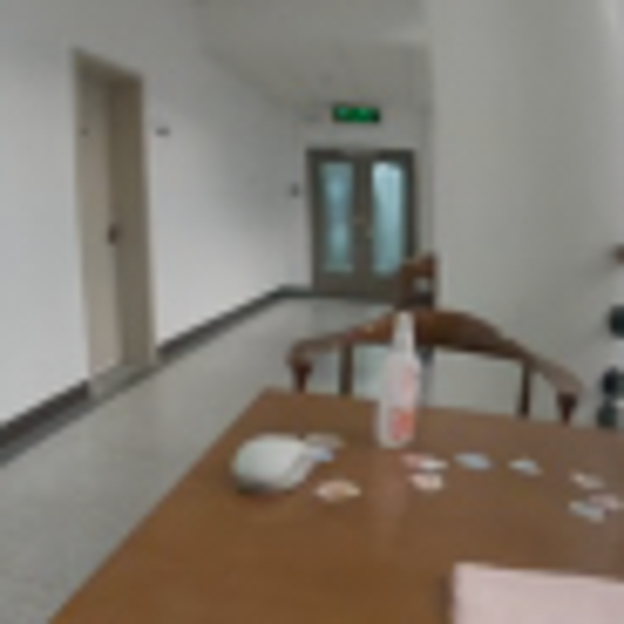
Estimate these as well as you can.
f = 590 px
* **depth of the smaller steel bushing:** no smaller steel bushing in this image
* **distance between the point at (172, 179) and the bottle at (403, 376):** 4.08 m
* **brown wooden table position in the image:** (274, 620)
